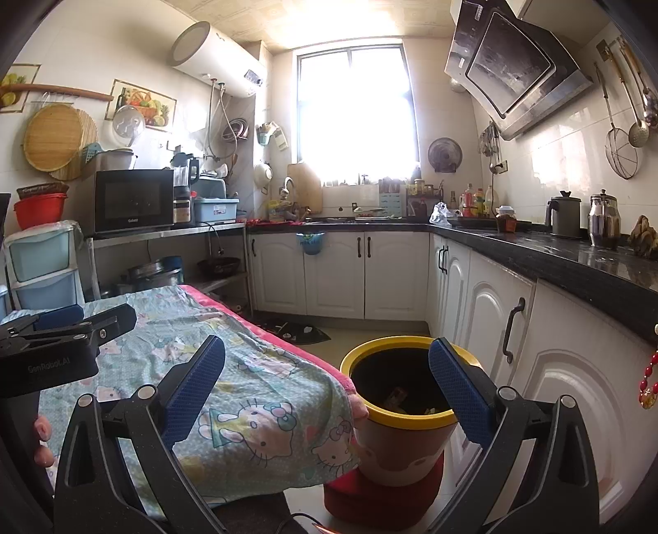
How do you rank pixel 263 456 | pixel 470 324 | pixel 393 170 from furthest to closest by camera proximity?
pixel 393 170 → pixel 470 324 → pixel 263 456

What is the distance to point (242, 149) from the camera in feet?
6.327

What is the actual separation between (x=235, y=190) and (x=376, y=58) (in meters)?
1.966

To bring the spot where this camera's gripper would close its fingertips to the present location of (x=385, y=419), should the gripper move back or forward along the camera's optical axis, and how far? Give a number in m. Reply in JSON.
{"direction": "forward", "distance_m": 0.174}

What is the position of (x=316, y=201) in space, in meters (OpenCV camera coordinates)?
(-0.094, -0.590, 2.141)

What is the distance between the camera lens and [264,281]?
1.823 m

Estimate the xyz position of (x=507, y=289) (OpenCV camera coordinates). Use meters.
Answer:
(0.356, 0.040, 0.404)

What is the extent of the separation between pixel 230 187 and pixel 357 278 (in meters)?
1.349

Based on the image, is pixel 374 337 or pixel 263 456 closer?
pixel 263 456

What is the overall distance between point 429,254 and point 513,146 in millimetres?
928

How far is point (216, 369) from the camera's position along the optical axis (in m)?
0.100

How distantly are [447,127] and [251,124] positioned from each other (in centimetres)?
169.6

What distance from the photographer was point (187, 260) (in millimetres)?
1646

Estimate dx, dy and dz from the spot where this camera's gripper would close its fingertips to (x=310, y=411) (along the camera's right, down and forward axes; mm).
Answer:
(-21, 140, 147)

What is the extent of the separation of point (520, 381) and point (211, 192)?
1989 mm

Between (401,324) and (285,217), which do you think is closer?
(401,324)

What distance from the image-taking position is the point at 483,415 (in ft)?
0.202

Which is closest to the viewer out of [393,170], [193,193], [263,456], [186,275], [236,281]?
[263,456]

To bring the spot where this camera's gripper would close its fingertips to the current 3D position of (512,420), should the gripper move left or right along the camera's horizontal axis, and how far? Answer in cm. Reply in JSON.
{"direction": "right", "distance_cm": 5.4}

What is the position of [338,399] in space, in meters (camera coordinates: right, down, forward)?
(0.015, 0.169, 0.298)

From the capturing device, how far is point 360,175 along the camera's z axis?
2.073 metres

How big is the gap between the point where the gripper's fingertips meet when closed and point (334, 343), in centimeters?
150.3

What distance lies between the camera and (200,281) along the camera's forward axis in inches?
58.65

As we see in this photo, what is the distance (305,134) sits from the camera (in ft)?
7.196

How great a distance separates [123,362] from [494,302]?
758 mm

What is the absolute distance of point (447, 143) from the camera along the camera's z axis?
175.3 centimetres

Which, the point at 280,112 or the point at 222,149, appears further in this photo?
the point at 280,112
